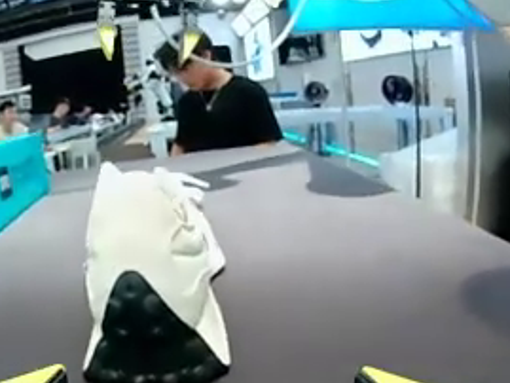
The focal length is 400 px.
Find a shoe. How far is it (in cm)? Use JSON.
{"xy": [156, 340], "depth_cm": 20.7}
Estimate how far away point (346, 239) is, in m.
0.424
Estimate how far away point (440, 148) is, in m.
1.916
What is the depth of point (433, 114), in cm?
239.5
